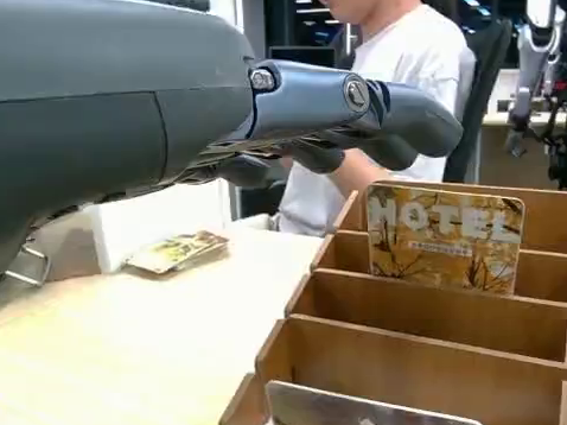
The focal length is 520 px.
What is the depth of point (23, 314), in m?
0.445
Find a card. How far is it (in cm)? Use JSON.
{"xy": [444, 234], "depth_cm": 17.8}
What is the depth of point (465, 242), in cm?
17.7
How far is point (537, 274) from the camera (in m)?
0.193
